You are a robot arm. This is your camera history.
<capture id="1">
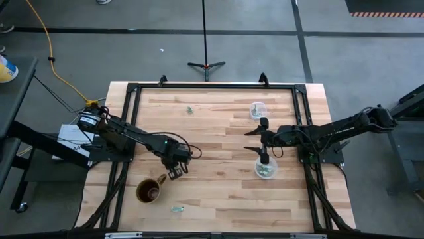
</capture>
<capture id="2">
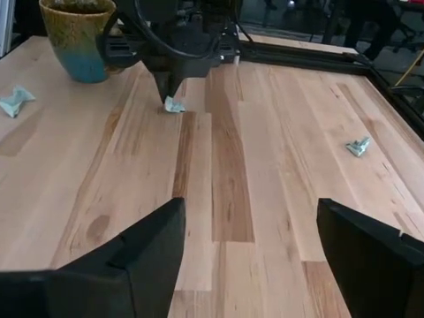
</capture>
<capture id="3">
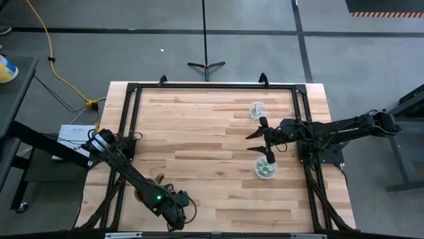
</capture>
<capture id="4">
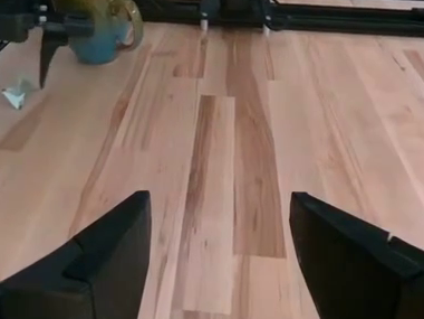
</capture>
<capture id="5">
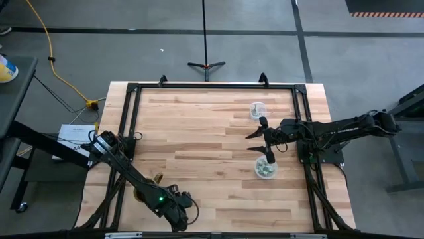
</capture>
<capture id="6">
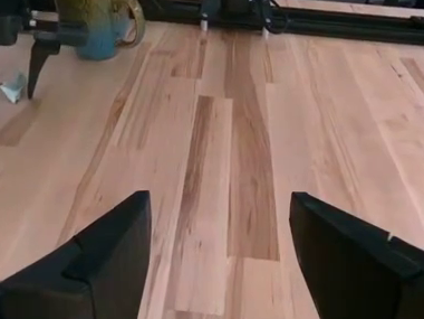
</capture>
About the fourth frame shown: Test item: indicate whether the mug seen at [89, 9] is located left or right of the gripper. left
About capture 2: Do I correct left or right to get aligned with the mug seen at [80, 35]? left
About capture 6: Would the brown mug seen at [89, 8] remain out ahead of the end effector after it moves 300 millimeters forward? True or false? true
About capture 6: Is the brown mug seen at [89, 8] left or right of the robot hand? left
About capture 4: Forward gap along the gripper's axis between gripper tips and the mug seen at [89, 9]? 377 millimeters
